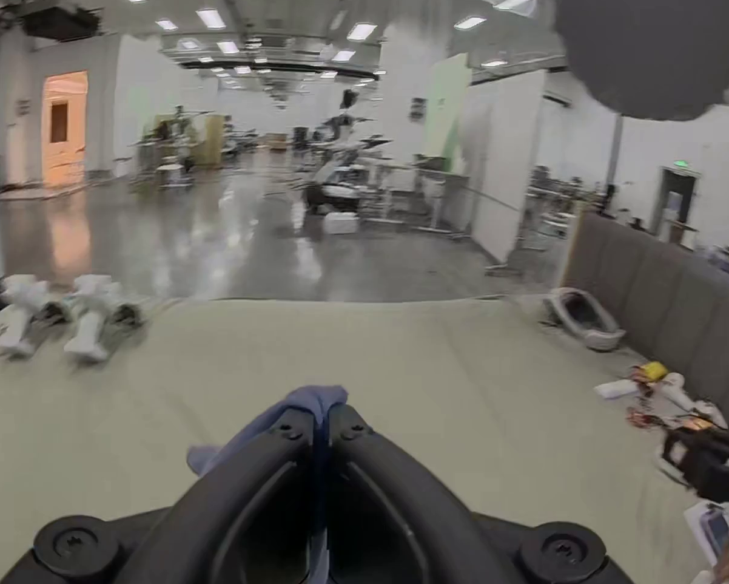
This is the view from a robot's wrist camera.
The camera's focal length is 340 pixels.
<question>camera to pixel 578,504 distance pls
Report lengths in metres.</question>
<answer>0.5 m.</answer>
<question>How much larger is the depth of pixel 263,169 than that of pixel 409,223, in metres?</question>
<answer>1.9 m.</answer>
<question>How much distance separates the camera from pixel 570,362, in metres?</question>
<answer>0.9 m.</answer>
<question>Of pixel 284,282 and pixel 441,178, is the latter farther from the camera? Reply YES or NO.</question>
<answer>YES.</answer>
